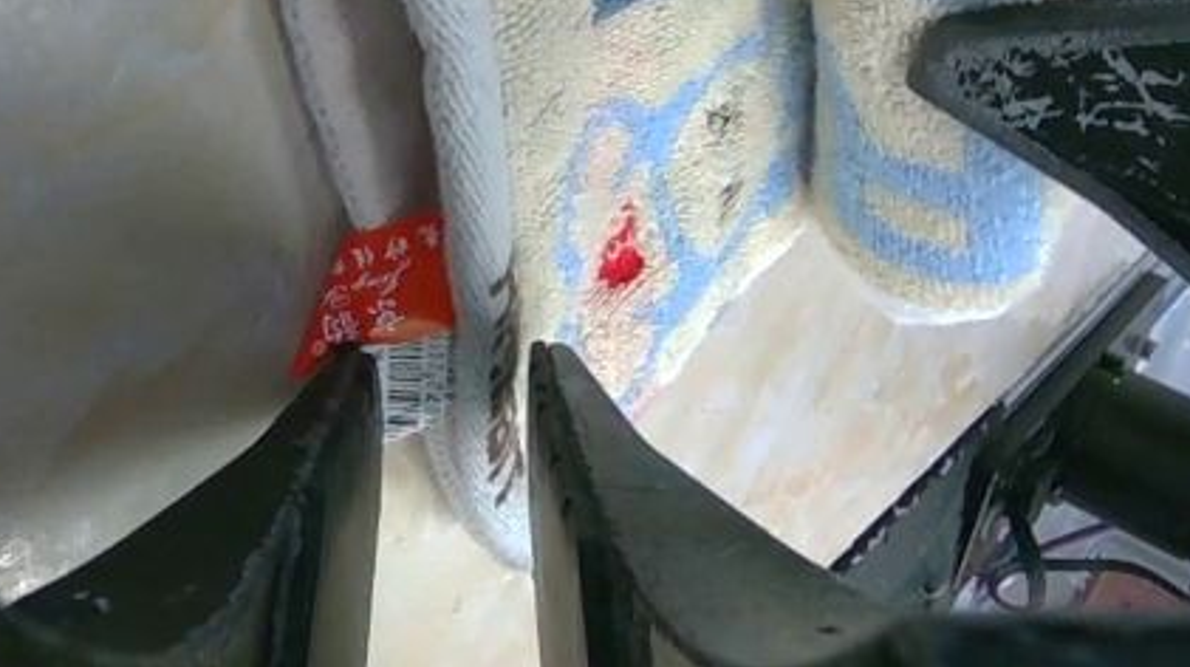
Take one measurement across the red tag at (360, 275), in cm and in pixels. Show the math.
Actual span ~ 1.3 cm
Opposite edges: (349, 238), (382, 343)
Apparent span = sqrt((382 - 349)**2 + (343 - 238)**2) = 110 px
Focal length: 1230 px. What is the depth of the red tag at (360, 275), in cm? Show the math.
Distance from the camera = focal length * actual span / apparent span = 1230 * 1.3 / 110 = 14.5 cm
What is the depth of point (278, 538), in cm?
8.8
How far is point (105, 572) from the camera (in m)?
0.08
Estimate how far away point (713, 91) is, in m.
0.17
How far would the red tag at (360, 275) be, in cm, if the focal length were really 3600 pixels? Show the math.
Distance from the camera = focal length * actual span / apparent span = 3600 * 1.3 / 110 = 42.5 cm
